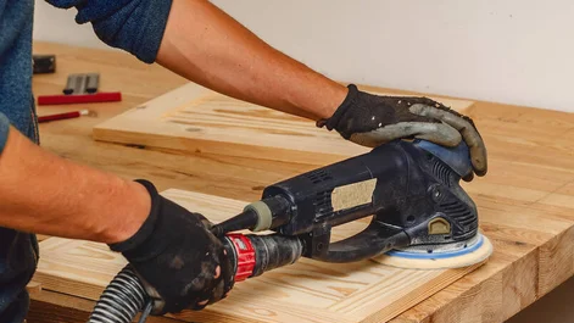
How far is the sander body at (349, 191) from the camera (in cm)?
273.7
